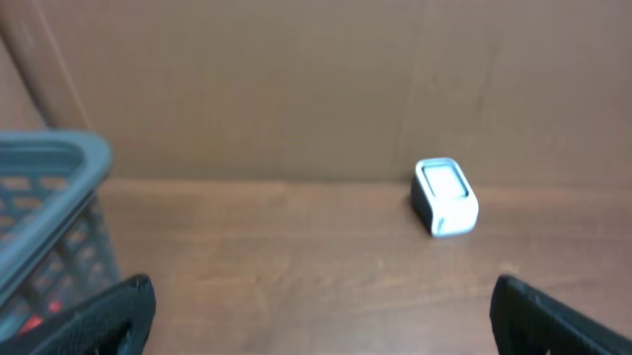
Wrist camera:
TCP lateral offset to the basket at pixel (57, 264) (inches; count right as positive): -7.0
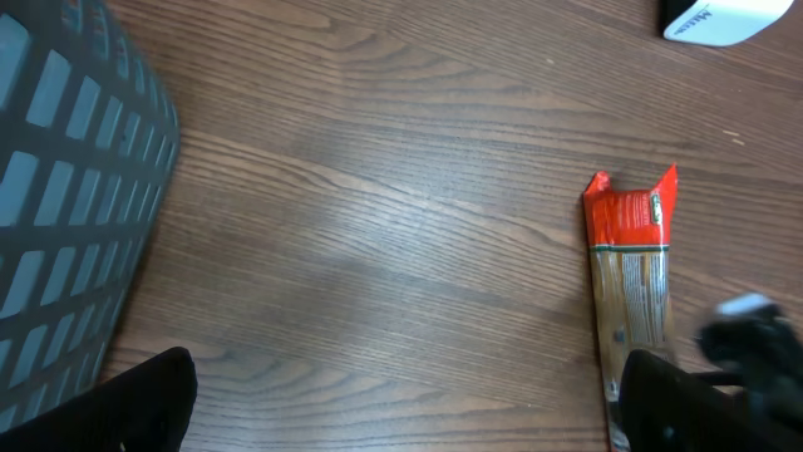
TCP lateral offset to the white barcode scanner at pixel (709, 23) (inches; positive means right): 11.0
